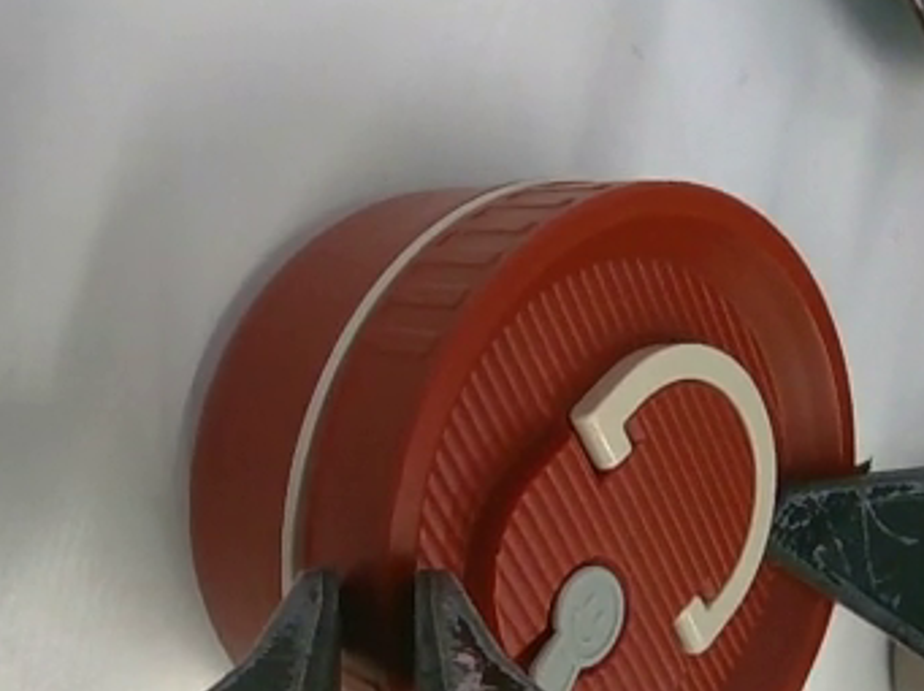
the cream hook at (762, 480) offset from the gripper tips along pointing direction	1.4 in
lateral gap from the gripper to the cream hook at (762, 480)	right: 2.7 in
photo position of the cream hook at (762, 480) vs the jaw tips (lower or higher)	higher
